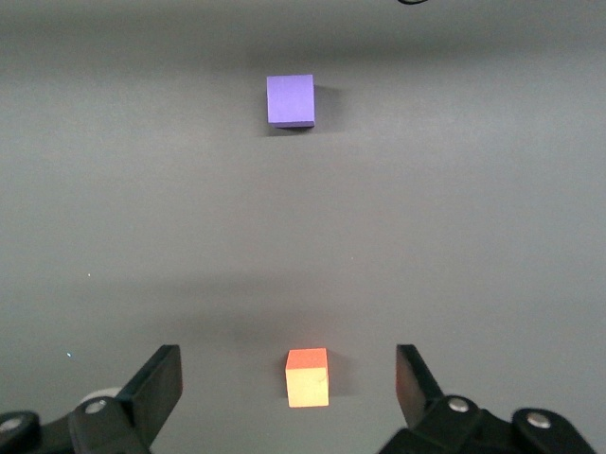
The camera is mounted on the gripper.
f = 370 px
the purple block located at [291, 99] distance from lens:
49 centimetres
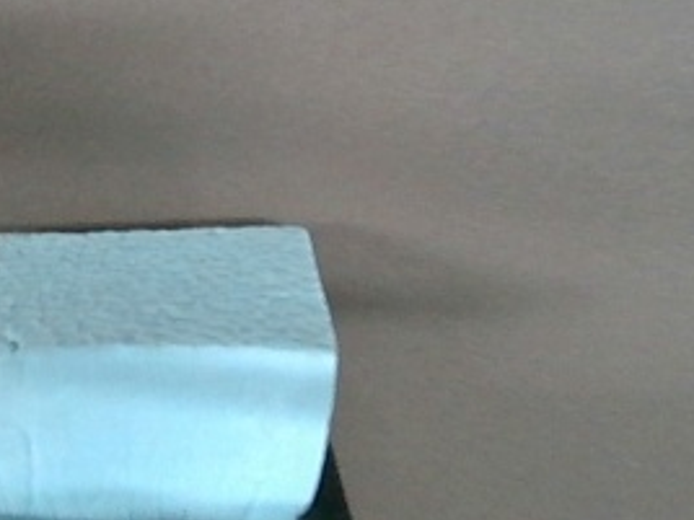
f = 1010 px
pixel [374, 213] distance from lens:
20 centimetres
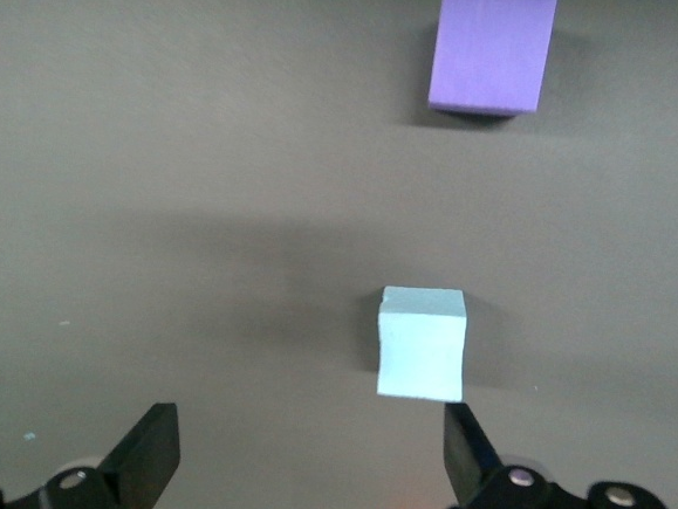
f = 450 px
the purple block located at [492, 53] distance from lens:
26 centimetres
